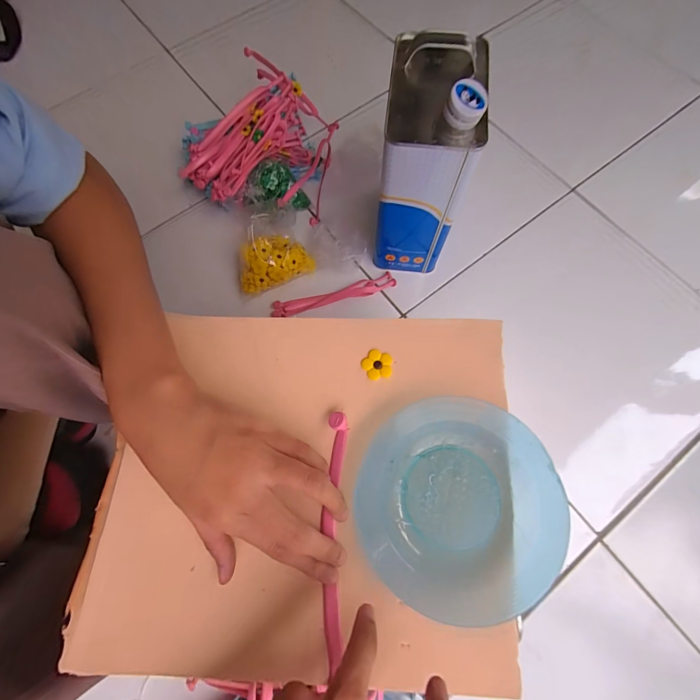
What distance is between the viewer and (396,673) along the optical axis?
0.201 m

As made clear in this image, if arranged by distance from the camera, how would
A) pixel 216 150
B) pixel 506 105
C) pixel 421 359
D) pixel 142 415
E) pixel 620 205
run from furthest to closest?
pixel 506 105 > pixel 620 205 > pixel 216 150 > pixel 421 359 > pixel 142 415

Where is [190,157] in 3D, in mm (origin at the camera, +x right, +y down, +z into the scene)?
(-262, -316, 554)

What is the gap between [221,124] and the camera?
1.811 feet

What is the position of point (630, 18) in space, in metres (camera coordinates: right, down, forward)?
(0.614, -0.727, 0.740)

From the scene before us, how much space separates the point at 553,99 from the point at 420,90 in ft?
2.214

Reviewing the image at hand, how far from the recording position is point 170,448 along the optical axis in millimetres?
202

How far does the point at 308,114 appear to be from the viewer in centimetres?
58.2

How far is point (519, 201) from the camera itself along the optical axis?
607 mm

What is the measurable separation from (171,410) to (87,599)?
0.133 m

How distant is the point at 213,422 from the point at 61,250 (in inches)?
5.93

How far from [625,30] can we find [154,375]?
45.16 inches

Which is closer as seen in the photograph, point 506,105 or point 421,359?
point 421,359

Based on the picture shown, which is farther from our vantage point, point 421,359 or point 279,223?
point 279,223

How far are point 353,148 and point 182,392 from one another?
0.577 meters

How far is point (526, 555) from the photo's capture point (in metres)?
0.213

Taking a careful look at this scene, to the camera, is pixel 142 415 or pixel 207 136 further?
pixel 207 136

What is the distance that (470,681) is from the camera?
204 mm

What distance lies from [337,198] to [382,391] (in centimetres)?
44.2

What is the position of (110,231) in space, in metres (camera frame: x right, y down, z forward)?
(-0.171, -0.085, 0.242)

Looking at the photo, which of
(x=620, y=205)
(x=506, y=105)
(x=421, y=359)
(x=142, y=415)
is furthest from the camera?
(x=506, y=105)

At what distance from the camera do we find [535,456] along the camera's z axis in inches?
8.82

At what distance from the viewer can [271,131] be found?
1.770 feet
